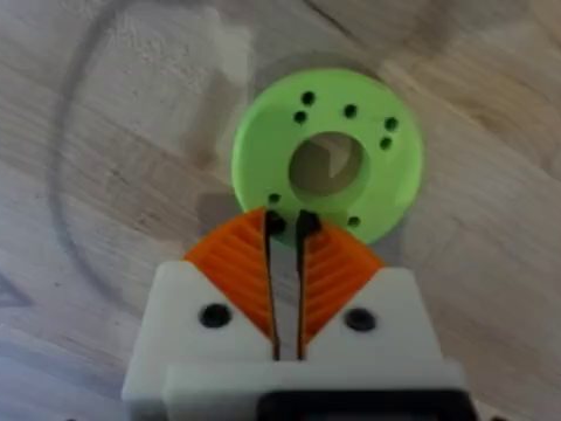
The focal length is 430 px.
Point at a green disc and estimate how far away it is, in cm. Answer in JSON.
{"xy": [320, 101], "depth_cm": 20.1}
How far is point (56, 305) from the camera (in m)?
0.235
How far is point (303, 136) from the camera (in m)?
0.205
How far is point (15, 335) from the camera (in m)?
0.240
